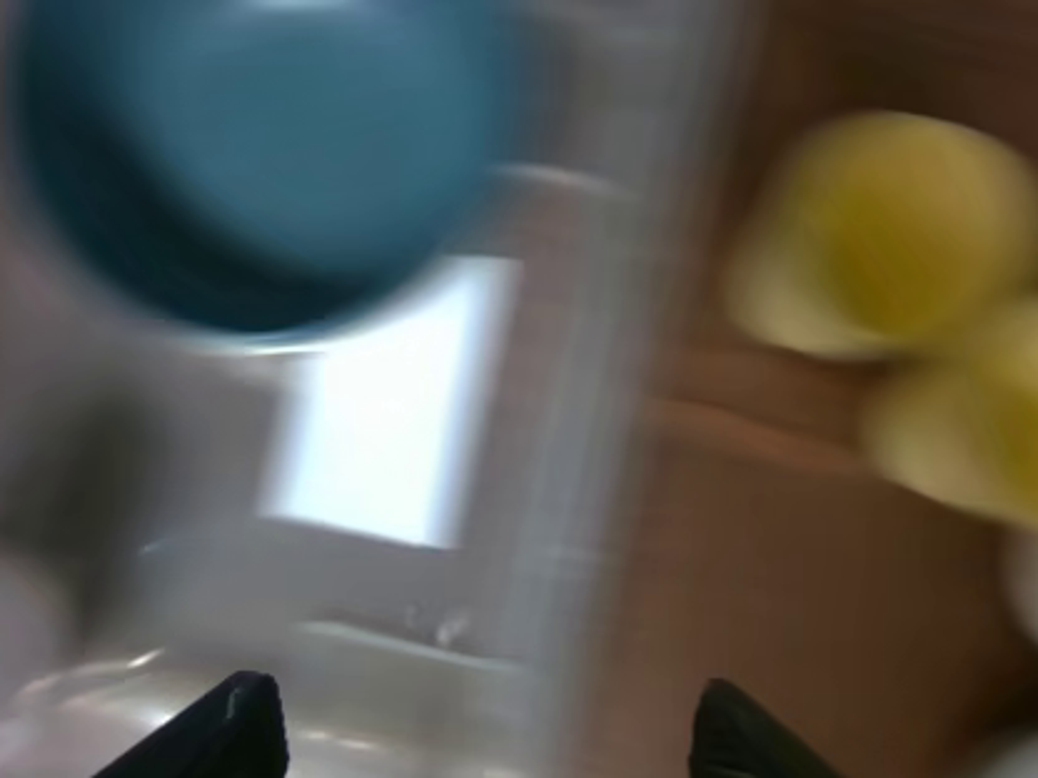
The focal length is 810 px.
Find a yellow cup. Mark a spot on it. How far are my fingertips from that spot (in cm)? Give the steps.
Where the fingertips would meet: pixel (475, 742), depth ~ 9.5 cm
Yellow cup: pixel (897, 235), depth ~ 26.8 cm
Forward = object depth - fingertip depth = 26.8 - 9.5 = 17.3 cm
Right of the fingertips ~ 14.0 cm
Down from the fingertips ~ -10.5 cm
Total distance = sqrt(forward**2 + right**2 + down**2) = sqrt(17.3**2 + 14.0**2 + (-10.5)**2) = 24.6 cm
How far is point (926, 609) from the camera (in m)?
0.341
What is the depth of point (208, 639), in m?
0.340
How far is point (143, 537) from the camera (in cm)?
34.2
